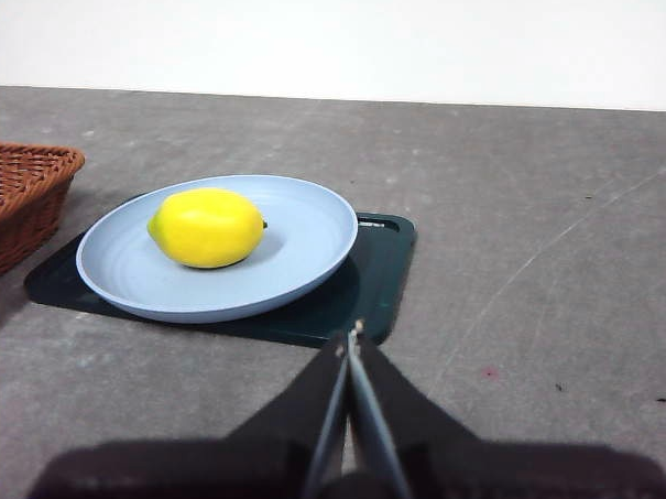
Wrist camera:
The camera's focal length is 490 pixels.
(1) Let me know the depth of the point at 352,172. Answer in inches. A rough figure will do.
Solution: I'd estimate 21 inches.
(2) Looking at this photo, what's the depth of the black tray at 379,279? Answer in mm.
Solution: Approximately 354 millimetres.
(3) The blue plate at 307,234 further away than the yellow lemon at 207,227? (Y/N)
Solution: Y
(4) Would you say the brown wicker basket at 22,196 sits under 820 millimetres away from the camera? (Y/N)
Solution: Y
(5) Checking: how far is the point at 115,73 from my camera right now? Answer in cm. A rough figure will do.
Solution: It's roughly 81 centimetres from the lens.
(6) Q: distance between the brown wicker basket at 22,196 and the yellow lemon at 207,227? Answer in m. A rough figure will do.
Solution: 0.14 metres or so.
